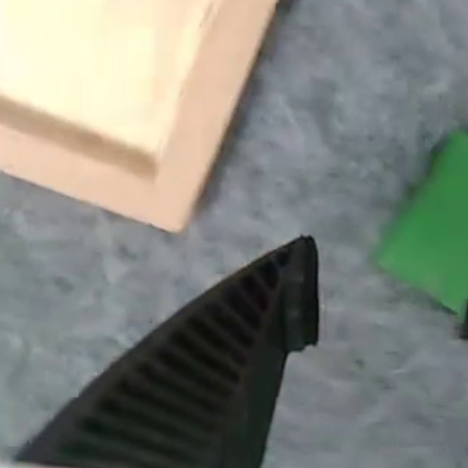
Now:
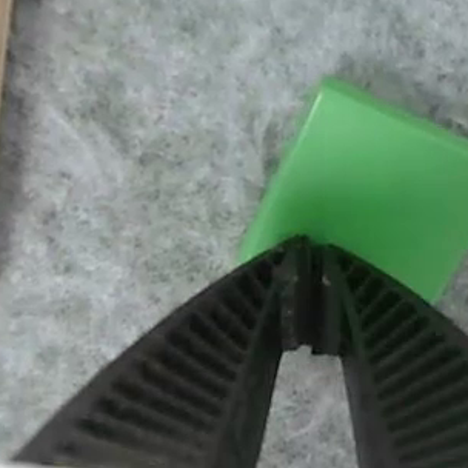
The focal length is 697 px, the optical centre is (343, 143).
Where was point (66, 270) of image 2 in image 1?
[255, 215]
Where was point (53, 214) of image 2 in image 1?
[256, 172]
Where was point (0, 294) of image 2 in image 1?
[203, 223]
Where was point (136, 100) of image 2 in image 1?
[342, 103]
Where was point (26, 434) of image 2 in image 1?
hidden
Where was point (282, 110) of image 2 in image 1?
[447, 134]
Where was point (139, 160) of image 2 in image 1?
[332, 147]
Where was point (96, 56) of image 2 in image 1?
[322, 63]
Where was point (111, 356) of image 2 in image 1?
hidden
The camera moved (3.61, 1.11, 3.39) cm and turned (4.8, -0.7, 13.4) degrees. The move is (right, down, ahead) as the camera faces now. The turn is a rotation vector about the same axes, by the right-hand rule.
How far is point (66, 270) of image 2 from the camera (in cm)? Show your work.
Match in image 1: (255, 215)
Lens distortion: small
Corrected for the turn = (255, 215) rotated by (-4.8, 0.7, -13.4) degrees = (289, 292)
Parallax in x = 289 − 66 = 223 px
Pixels from centre = 289 − 343 = -54 px
Depth = (focal length × move right − pixels from centre × move ahead) ÷ parallax = (697 × 3.61 − (-54) × 3.39) ÷ 223 = (2516.17 − (-183.06)) ÷ 223 = 2699.23 ÷ 223 = 12.1 cm
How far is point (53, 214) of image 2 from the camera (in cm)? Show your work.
Match in image 1: (256, 172)
Lens distortion: small
Corrected for the turn = (256, 172) rotated by (-4.8, 0.7, -13.4) degrees = (280, 249)
Parallax in x = 280 − 53 = 227 px
Pixels from centre = 280 − 343 = -63 px
Depth = (focal length × move right − pixels from centre × move ahead) ÷ parallax = (697 × 3.61 − (-63) × 3.39) ÷ 227 = (2516.17 − (-213.57)) ÷ 227 = 2729.74 ÷ 227 = 12.0 cm
